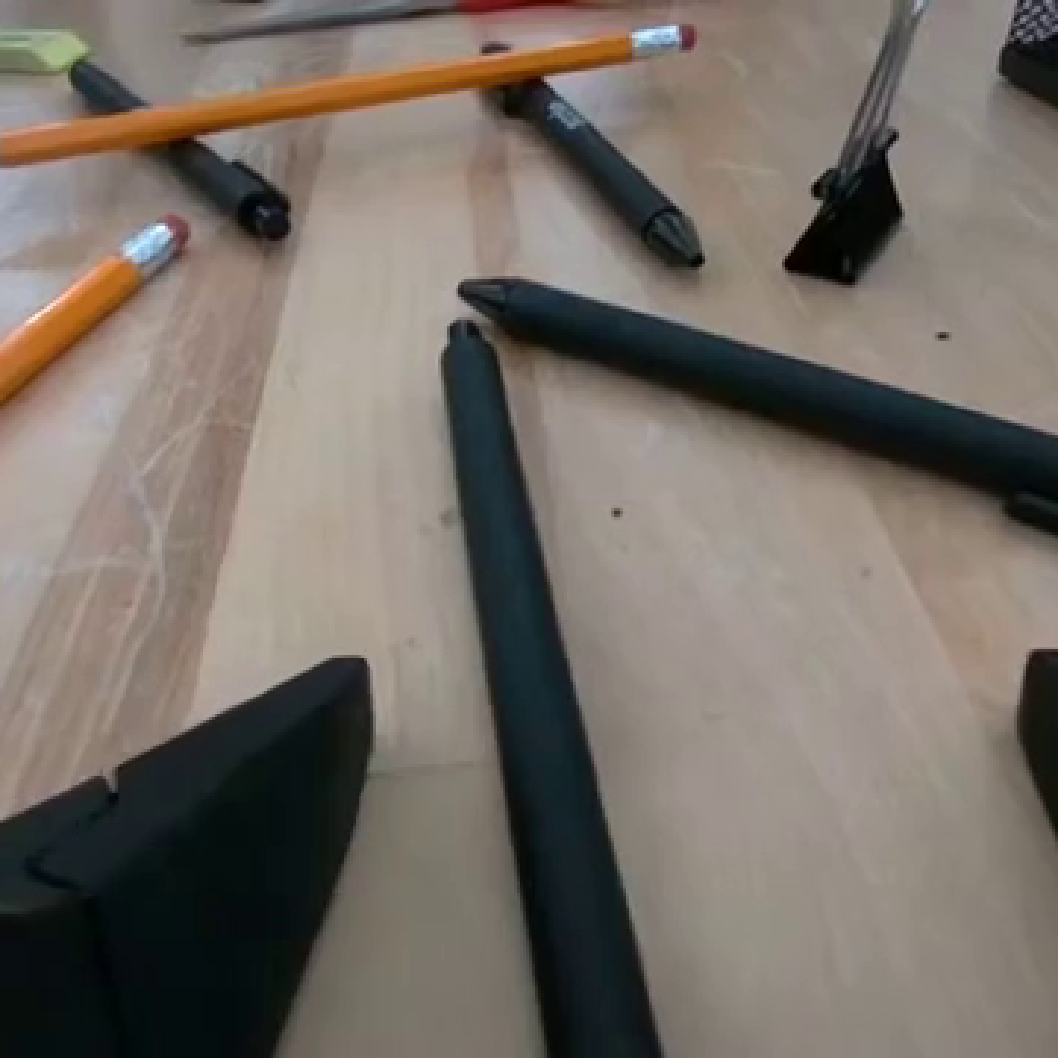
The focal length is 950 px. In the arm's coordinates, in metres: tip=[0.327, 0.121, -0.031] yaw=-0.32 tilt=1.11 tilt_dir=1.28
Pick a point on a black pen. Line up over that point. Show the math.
Black pen: at (533, 736)
Going straight down, the gripper lands at: (690, 719)
Gap right in the image ≈ -0.017 m
Gap up in the image ≈ -0.008 m
Image right, in the arm's axes = (cos(yaw), sin(yaw)) = (cos(-0.32), sin(-0.32)) = (0.949, -0.315)
Image up, in the arm's axes = (-sin(yaw), cos(yaw)) = (0.315, 0.949)
Move = gap right × image right + gap up × image up = -0.017 × (0.949, -0.315) + (-0.008) × (0.315, 0.949) = (-0.019, -0.002) m
Goal = tip + move = (0.327, 0.121) + (-0.019, -0.002) = (0.308, 0.119) m
Length of the move = √((-0.019)² + (-0.002)²) = 0.019 m
Already lined up (within 0.02 m)? 0.019 < 0.02, so yes
